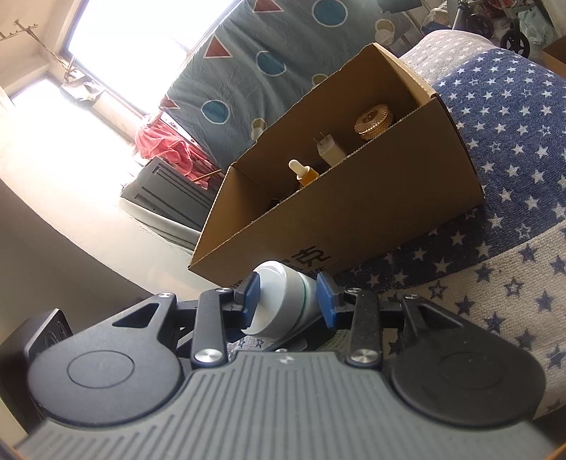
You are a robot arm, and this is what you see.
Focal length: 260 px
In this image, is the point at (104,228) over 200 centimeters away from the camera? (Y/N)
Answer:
N
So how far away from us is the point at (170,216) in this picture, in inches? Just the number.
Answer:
57.1
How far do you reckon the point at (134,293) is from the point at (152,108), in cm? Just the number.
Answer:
178.3
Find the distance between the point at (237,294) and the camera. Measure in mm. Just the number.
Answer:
106
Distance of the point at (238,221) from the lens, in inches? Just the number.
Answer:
17.1
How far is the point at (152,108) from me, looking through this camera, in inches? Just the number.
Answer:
82.4
